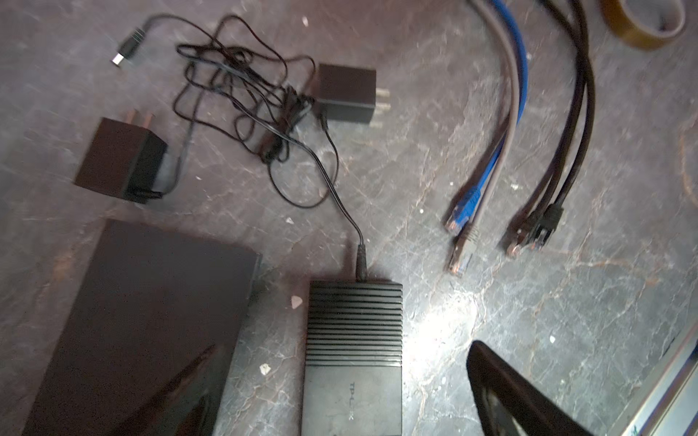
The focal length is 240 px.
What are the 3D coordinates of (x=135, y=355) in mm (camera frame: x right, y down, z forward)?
(-130, 81, 151)

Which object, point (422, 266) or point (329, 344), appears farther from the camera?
point (422, 266)

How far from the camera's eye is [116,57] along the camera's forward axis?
208mm

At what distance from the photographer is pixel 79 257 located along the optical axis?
0.18 meters

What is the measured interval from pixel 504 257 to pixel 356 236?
0.435 ft

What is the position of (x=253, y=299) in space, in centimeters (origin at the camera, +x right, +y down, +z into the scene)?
(-7.1, 6.0, 18.8)

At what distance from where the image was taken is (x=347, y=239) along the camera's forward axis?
0.671ft

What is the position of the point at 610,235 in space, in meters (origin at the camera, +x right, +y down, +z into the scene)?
(0.251, 0.017, 0.233)

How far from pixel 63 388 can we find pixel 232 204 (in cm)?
13.9

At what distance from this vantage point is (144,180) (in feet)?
0.60

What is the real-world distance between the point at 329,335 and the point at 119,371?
0.421 ft

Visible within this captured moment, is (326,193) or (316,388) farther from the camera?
(326,193)

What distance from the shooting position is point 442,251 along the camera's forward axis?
0.695ft

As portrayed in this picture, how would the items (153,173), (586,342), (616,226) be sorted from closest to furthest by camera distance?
(153,173), (586,342), (616,226)

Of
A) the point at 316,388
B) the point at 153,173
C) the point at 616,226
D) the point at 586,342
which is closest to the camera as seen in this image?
the point at 316,388

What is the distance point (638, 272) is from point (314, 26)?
37.6 centimetres

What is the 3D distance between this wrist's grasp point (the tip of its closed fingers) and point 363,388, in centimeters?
8.8

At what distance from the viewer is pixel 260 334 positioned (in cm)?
18.5

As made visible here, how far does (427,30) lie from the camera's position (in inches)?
9.92

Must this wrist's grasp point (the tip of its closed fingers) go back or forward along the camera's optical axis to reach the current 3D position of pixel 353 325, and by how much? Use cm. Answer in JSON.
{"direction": "forward", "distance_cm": 7.4}

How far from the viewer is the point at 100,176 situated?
0.550 feet

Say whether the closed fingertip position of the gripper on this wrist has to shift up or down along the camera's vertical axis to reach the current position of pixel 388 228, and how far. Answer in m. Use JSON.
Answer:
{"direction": "up", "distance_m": 0.041}

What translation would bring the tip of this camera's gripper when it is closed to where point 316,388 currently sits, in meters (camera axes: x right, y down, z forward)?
(-0.019, 0.053, 0.064)

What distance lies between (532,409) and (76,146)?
308 millimetres

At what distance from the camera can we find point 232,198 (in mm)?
200

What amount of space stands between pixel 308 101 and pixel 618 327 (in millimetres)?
329

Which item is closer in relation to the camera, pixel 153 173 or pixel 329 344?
pixel 329 344
